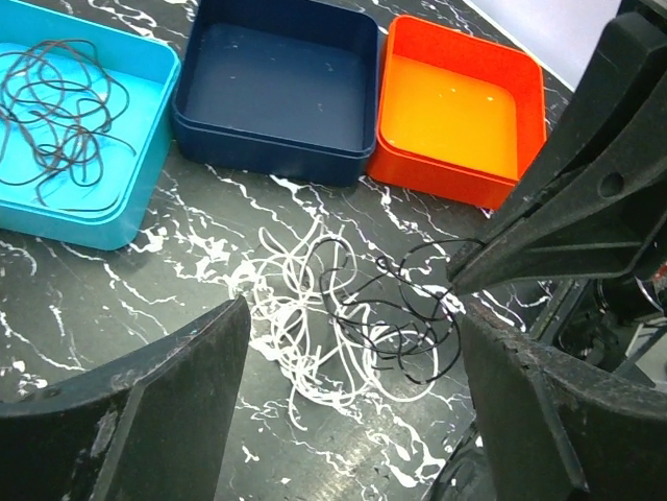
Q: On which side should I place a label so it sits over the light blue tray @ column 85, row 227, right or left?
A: left
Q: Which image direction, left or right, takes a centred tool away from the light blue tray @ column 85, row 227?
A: right
